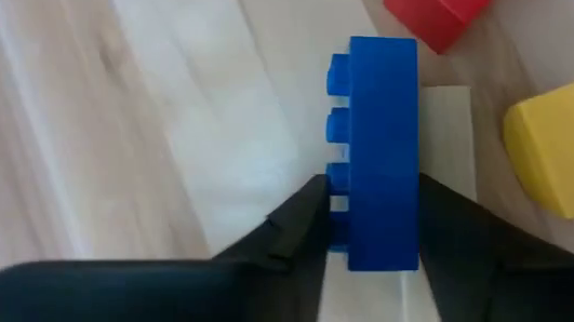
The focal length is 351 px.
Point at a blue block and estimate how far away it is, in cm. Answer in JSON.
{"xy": [379, 144], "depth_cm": 9.0}
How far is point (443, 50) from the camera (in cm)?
12.6
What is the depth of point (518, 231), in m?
0.068
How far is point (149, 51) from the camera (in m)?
0.130
